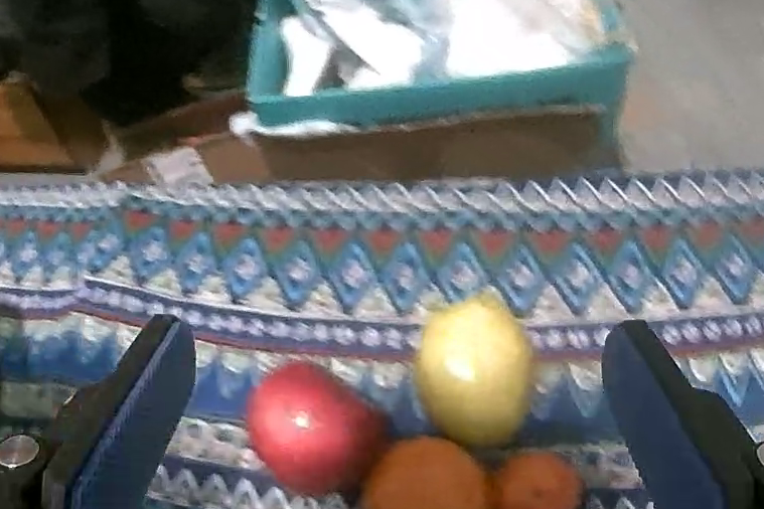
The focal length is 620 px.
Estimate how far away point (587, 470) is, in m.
0.307
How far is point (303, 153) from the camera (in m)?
0.587
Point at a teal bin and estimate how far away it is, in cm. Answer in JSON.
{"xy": [441, 91], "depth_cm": 53.5}
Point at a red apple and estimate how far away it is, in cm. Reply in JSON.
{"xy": [314, 425], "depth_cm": 28.4}
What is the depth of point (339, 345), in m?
0.373
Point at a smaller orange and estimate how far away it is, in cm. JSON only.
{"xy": [536, 491], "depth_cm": 26.8}
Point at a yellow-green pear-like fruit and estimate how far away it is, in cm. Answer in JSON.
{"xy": [474, 368], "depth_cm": 29.5}
